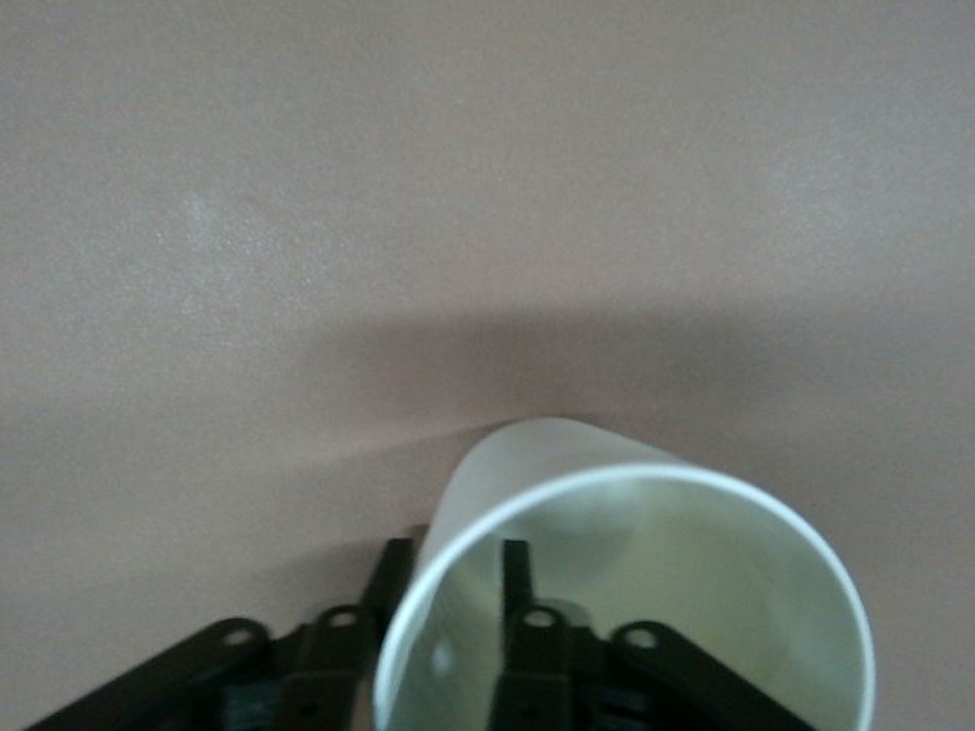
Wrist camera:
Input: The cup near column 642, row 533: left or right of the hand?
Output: right
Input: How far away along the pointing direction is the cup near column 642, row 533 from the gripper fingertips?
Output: 0.3in
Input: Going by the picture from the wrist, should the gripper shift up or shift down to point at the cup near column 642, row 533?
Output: up
